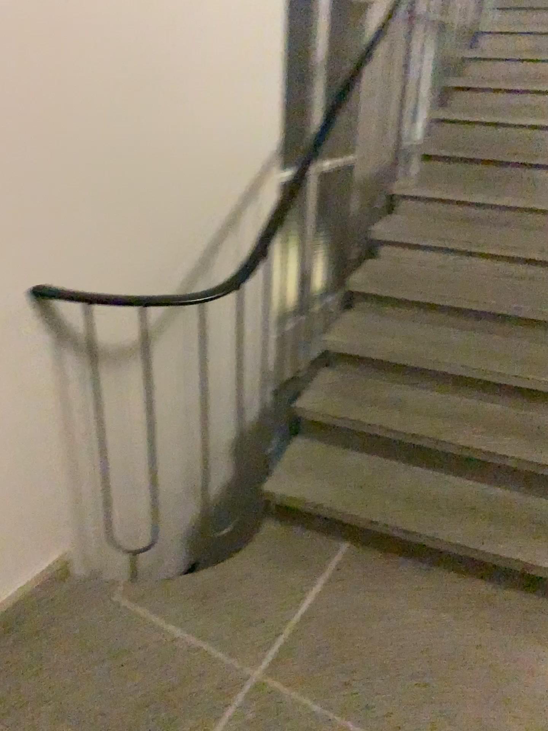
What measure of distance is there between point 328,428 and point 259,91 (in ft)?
4.25

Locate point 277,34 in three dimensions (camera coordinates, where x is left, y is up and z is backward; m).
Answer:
(-0.01, 1.21, -2.27)

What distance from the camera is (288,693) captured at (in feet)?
5.04

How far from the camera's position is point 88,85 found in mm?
1524

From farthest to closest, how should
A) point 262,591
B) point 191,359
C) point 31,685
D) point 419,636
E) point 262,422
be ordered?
point 262,422
point 191,359
point 262,591
point 419,636
point 31,685

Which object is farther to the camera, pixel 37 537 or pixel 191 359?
pixel 191 359

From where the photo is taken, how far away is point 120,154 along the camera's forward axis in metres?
1.68

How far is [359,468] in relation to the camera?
2180 mm

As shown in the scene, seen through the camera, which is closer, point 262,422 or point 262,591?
point 262,591

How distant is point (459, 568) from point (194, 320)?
1238 millimetres

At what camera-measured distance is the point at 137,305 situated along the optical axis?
1.66 m

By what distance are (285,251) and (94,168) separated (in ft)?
3.82

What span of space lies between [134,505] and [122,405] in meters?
0.42

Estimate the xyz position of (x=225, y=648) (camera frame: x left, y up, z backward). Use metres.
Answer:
(0.13, -0.79, -1.65)

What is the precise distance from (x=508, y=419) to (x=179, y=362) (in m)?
1.20

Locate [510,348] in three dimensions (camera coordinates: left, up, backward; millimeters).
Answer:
(-944, 36, -2408)

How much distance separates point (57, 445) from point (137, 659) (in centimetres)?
62

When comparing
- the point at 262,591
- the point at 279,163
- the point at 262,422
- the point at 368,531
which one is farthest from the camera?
the point at 262,422

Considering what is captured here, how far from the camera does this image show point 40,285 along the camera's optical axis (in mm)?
1540

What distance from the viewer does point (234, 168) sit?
7.25 ft

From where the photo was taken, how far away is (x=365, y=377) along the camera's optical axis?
7.97 feet

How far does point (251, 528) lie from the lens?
115 inches

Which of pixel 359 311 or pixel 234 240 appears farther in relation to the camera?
pixel 359 311
